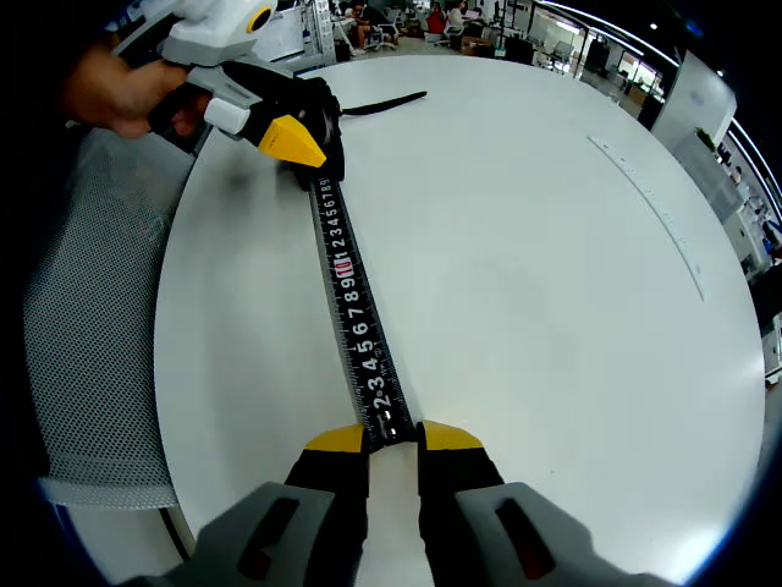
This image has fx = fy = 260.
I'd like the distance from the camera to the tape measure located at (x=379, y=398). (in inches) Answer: 4.6 inches
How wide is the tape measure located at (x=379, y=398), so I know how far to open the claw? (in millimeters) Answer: 25 millimeters
